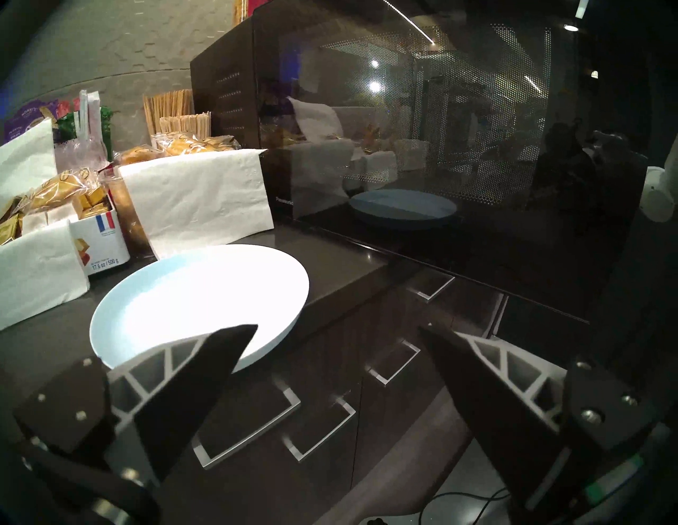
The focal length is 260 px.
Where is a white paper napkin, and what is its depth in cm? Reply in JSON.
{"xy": [201, 199], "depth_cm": 30.5}
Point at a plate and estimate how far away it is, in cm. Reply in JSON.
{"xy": [196, 292], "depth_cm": 25.5}
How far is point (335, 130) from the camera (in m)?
0.29
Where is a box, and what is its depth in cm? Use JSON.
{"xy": [97, 236], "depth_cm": 24.3}
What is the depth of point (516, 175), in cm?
19.2
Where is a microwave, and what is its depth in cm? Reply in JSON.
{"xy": [469, 139], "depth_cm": 20.5}
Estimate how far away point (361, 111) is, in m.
0.26
